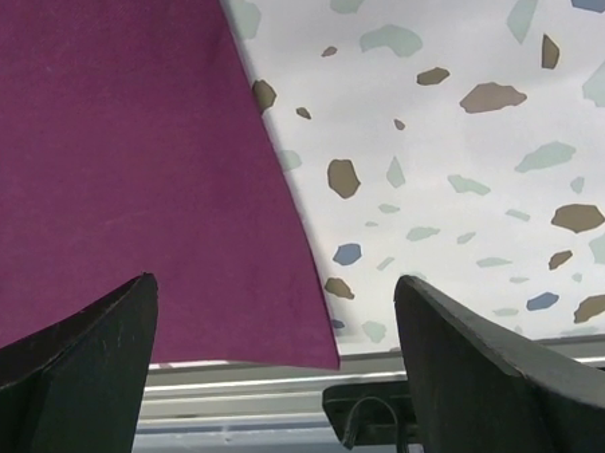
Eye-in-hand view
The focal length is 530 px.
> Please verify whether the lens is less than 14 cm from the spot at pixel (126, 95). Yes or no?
No
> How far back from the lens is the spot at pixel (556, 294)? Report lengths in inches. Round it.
10 in
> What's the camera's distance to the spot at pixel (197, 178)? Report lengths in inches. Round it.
8 in
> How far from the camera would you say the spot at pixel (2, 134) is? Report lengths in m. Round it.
0.20 m
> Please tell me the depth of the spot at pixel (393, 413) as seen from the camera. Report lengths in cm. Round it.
33 cm
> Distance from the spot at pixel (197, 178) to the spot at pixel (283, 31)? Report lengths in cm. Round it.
7 cm
